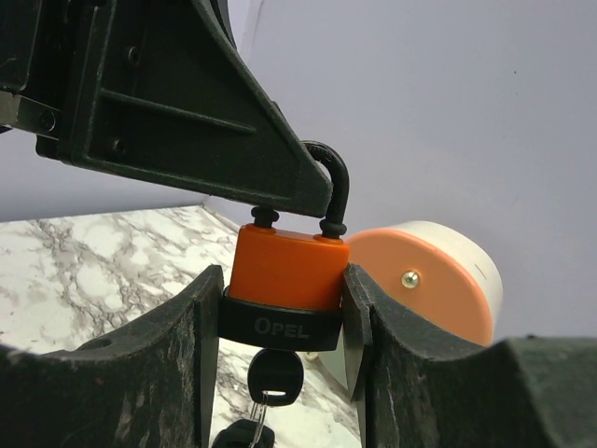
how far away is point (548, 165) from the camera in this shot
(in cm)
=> The z-distance from the camera to point (548, 165) is 53.7cm.
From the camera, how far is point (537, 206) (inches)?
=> The range from the camera to point (537, 206) is 21.8in.
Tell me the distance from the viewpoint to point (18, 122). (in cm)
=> The depth of point (18, 122) is 9.9cm.
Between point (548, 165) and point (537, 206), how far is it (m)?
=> Measured in 3D, the distance from point (537, 206) to point (548, 165) is 0.062m.
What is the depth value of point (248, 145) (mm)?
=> From the viewpoint of this photo, point (248, 145) is 124mm away.
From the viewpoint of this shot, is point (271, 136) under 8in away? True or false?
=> true
